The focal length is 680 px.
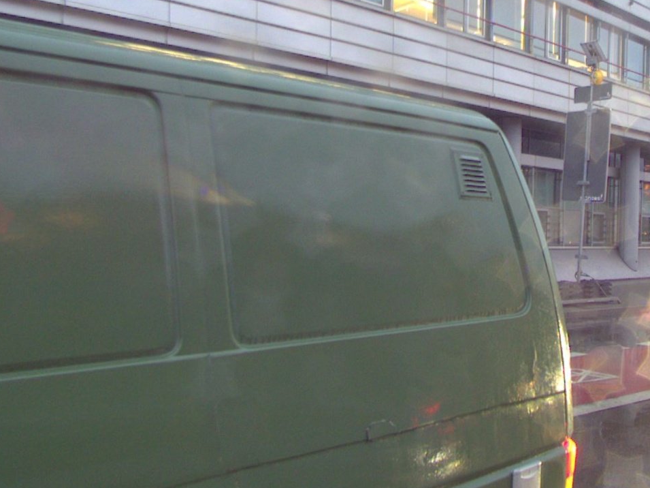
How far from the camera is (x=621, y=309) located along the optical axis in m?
14.1

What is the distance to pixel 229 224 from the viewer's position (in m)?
1.35

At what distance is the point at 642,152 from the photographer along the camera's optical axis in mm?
21570

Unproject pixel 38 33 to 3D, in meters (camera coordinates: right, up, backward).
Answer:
(-0.52, 0.37, -1.35)

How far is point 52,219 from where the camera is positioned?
1.23 meters

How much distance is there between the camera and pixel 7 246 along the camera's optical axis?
3.88ft

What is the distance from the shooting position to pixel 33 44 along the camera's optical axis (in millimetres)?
1395

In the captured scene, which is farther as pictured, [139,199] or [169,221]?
[169,221]

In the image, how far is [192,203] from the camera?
1.49 m

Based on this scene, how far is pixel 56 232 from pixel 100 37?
0.43 m

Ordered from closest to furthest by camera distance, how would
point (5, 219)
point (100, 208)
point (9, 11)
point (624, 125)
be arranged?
point (5, 219), point (100, 208), point (9, 11), point (624, 125)

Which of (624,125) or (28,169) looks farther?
(624,125)

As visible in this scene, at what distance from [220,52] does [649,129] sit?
2065 cm

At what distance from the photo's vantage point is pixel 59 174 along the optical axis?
1254 mm

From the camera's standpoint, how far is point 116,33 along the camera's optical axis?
1531mm

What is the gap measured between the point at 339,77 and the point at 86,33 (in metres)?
0.63

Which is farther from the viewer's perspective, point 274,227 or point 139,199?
point 274,227

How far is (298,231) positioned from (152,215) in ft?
0.96

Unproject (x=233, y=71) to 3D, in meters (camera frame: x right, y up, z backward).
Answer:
(-0.20, 0.37, -1.55)

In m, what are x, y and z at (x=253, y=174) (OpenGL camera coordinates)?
(-0.14, 0.14, -1.43)

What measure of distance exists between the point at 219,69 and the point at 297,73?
201 millimetres

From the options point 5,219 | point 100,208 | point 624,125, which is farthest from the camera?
point 624,125

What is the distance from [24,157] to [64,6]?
0.32m
